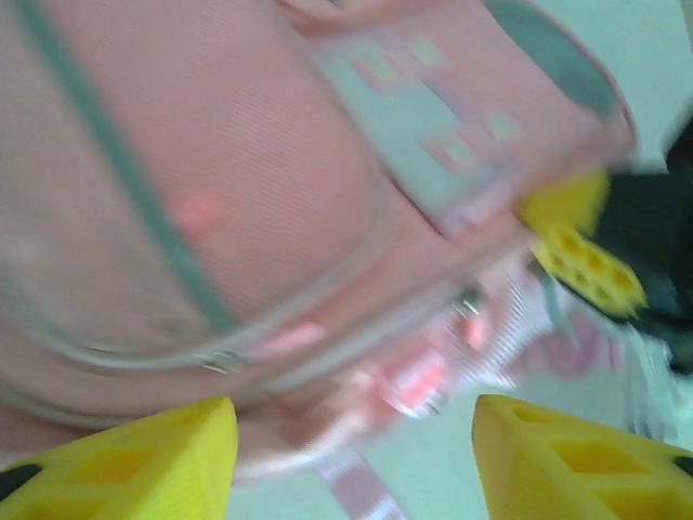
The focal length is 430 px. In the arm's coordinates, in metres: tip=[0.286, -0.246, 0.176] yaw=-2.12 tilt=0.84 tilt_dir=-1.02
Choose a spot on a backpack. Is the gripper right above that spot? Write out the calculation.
Backpack: pixel (249, 184)
Spot straight below the gripper: (259, 395)
Gap right in the picture ≈ -0.011 m
Gap up in the picture ≈ 0.083 m
Picture right, in the arm's axes = (cos(yaw), sin(yaw)) = (cos(-2.12), sin(-2.12)) = (-0.522, -0.853)
Picture up, in the arm's axes = (-sin(yaw), cos(yaw)) = (0.853, -0.522)
Move = gap right × picture right + gap up × picture up = -0.011 × (-0.522, -0.853) + 0.083 × (0.853, -0.522) = (0.077, -0.034) m
Target = tip + move = (0.286, -0.246) + (0.077, -0.034) = (0.363, -0.280) m
Distance to move = √(0.077² + (-0.034)²) = 0.084 m
Lined up (within 0.02 m)? 0.084 ≥ 0.02, so no
